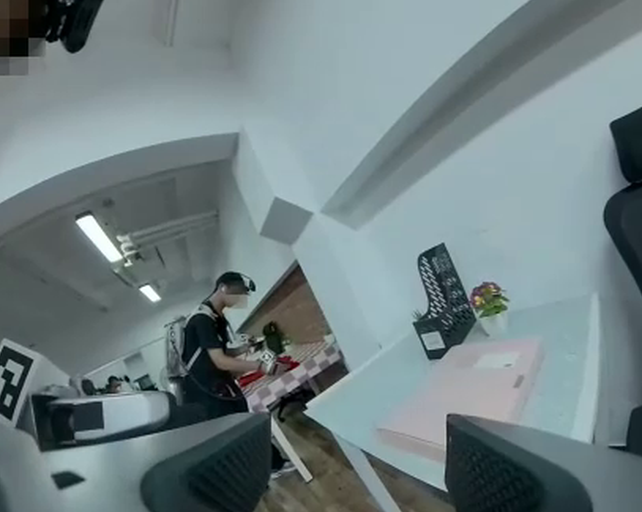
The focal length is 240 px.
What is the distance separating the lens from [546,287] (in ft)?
1.810

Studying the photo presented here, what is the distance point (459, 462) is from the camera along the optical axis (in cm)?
5.7

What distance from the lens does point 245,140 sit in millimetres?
1286

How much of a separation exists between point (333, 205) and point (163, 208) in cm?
295.0

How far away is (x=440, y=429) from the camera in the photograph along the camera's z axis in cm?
27.3

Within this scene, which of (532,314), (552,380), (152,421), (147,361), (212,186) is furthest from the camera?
(147,361)

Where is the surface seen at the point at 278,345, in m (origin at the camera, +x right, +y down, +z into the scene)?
(-0.543, 1.090, 2.788)

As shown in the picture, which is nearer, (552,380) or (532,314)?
(552,380)

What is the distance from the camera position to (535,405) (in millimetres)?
238

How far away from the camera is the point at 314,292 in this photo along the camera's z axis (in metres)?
1.442

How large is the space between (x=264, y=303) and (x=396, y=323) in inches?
86.91

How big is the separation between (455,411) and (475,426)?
1.125 feet

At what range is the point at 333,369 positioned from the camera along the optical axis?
1.953 m

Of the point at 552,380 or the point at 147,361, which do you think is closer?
the point at 552,380

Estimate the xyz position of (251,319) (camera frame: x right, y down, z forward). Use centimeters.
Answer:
(-119.8, 104.5, 392.3)

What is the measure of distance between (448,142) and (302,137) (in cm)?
69.4

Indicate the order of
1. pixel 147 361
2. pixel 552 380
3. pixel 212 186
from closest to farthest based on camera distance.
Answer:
1. pixel 552 380
2. pixel 212 186
3. pixel 147 361

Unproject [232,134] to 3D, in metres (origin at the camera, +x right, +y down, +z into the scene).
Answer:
(-0.516, -0.712, 1.331)

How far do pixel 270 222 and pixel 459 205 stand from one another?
961mm

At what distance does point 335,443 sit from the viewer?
150.7 cm

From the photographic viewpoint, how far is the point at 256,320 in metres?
3.786

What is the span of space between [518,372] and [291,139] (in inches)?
52.91

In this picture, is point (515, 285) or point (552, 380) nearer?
point (552, 380)
